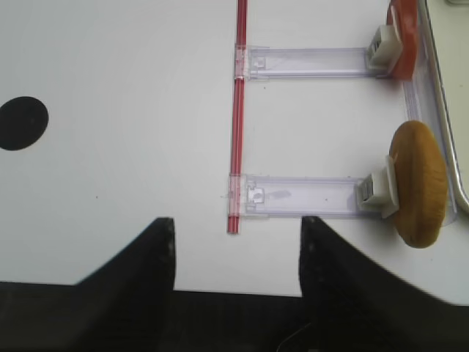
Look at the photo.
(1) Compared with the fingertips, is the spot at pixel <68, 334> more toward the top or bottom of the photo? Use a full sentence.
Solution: The spot at pixel <68, 334> is nearer the bottom of the photo than the fingertips.
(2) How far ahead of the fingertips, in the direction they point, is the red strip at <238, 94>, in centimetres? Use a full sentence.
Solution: Looking down the gripper's axis, the fingertips are behind the red strip at <238, 94> by 25.8 cm.
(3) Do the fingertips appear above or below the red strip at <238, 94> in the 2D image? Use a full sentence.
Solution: In the 2D image, the fingertips are below the red strip at <238, 94>.
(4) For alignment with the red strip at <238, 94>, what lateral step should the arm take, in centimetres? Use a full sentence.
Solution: Taken left-right from the claw, the red strip at <238, 94> is located 0.5 cm right.
